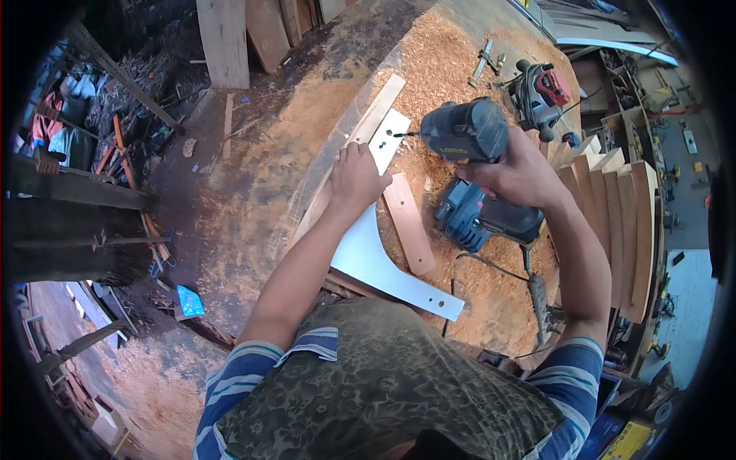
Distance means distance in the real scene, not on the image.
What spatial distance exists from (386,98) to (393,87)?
0.145 ft

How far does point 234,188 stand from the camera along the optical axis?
118.9 cm

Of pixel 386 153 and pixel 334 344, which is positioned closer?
pixel 334 344

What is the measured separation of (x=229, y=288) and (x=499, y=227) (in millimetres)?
1394

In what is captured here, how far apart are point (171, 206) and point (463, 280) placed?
1.58m

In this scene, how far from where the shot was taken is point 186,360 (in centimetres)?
109.3

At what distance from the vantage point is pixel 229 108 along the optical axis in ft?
3.82

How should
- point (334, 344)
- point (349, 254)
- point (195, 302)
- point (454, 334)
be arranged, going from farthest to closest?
point (195, 302)
point (454, 334)
point (349, 254)
point (334, 344)

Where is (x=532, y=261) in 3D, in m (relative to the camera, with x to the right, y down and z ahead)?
(0.501, 0.111, 0.590)

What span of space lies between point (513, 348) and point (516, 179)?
723 mm

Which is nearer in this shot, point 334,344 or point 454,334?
point 334,344

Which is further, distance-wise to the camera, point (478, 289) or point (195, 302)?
point (195, 302)

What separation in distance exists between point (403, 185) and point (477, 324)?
0.44 m

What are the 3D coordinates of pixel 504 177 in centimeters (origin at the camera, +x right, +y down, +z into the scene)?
(14.0, -5.0, 21.1)

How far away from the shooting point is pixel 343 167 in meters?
0.41

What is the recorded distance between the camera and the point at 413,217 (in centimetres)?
51.4

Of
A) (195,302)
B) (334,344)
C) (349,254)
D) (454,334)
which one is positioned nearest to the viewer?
(334,344)

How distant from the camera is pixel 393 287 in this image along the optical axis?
0.45 meters

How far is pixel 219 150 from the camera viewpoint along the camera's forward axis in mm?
1159

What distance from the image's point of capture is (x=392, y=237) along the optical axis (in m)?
0.52

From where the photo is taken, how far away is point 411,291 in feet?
1.50

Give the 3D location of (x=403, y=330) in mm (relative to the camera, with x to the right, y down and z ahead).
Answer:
(53, 158, 329)

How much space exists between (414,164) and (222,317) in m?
1.40
